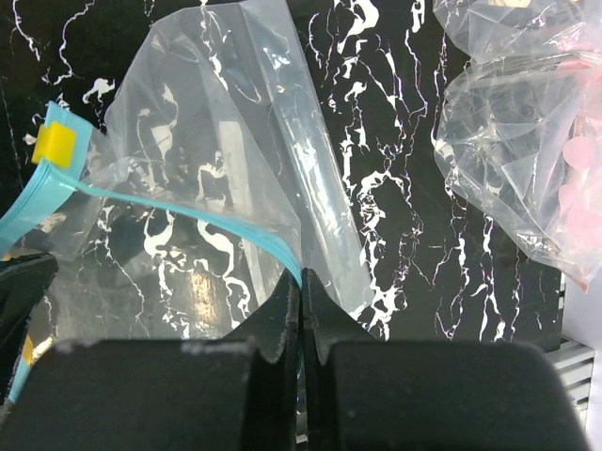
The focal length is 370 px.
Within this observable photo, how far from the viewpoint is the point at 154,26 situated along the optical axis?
24.5 cm

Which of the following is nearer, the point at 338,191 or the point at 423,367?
the point at 423,367

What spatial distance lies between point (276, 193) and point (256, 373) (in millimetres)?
259

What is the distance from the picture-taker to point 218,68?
0.863 ft

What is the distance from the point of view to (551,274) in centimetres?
42.9

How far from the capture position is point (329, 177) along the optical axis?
1.009 ft

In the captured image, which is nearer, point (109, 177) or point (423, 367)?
point (423, 367)

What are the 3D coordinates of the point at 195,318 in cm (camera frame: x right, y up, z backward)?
(-8.6, -7.1, -29.0)

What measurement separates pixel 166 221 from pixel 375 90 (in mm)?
200

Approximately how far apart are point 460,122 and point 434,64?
2.24 inches

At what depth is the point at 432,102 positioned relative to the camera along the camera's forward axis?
0.332 m

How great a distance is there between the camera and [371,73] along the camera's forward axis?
1.003 feet

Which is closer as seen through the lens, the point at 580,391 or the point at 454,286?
the point at 454,286

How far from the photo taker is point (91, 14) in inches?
9.14

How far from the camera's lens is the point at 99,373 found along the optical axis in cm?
3.2

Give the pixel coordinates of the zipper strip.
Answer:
[193,213]

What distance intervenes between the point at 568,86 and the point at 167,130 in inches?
11.53

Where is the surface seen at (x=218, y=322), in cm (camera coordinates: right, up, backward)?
(-7.0, -7.5, -29.7)
